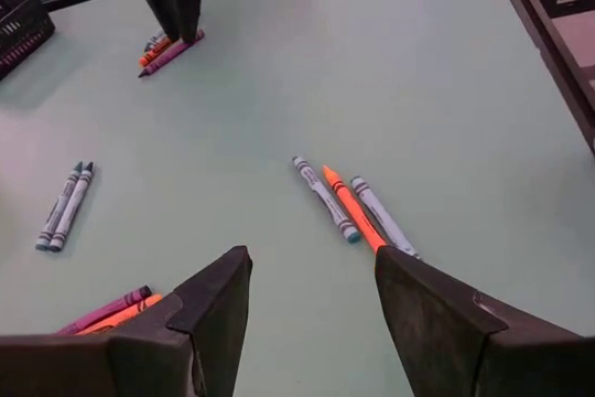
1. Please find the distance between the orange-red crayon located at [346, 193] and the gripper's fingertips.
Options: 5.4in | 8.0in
5.4in
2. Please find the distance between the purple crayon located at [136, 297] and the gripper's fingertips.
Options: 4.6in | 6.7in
6.7in
